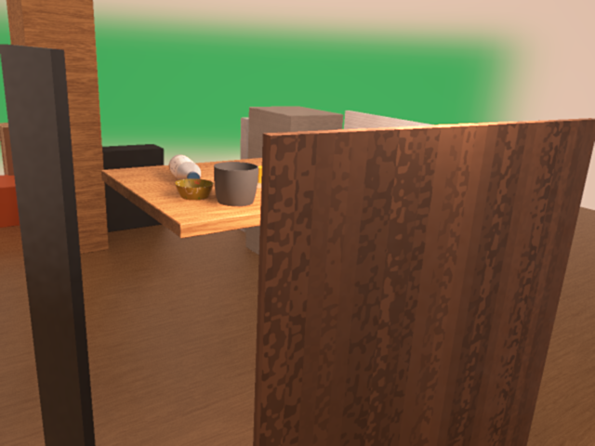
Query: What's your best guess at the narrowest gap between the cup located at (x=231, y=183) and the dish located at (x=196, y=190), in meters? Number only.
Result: 0.010
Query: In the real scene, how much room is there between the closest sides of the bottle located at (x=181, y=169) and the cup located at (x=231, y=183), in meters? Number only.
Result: 0.087
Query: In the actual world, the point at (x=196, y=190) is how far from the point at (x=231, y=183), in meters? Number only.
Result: 0.091
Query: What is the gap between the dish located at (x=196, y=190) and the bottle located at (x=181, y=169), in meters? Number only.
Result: 0.017
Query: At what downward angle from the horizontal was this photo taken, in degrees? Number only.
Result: 18
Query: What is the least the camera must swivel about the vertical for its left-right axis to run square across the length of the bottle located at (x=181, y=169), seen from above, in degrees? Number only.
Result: 26
